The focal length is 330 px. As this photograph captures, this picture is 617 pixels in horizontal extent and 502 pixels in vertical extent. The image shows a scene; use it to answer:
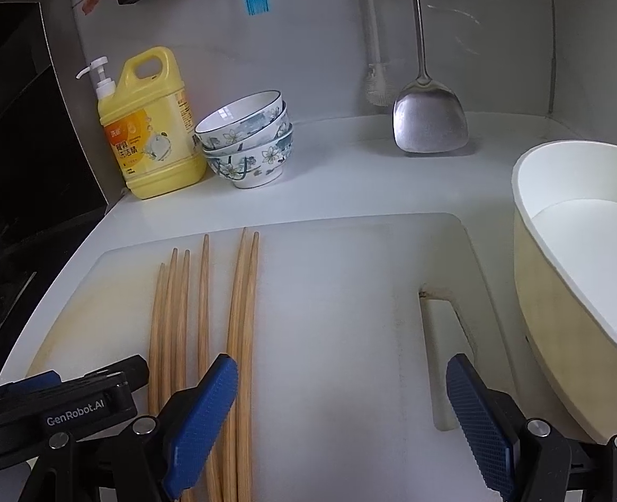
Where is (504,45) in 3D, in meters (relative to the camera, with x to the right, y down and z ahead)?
(0.276, -0.317, 0.348)

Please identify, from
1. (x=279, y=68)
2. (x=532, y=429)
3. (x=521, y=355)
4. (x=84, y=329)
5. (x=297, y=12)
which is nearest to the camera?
(x=532, y=429)

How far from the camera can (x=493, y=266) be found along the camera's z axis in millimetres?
218

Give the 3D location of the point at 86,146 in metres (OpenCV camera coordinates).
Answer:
(-0.388, -0.188, 0.447)

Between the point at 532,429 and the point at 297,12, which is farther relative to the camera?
the point at 297,12

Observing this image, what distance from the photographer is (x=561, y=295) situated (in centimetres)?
10.1

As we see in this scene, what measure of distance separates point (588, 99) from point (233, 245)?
0.490 meters

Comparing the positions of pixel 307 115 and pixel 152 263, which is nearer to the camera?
pixel 152 263

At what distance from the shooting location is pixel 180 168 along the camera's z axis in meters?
0.453

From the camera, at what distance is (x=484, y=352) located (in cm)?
15.8

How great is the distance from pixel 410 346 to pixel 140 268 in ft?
0.864

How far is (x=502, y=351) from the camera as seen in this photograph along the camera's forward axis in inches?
6.10

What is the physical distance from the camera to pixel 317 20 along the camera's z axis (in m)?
0.377

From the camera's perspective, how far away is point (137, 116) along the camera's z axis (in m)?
0.395

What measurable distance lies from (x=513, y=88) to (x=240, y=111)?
410 mm

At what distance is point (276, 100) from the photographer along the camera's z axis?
1.160 ft

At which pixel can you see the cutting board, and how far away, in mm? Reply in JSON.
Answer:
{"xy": [341, 345], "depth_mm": 182}

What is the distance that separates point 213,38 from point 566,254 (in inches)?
20.17
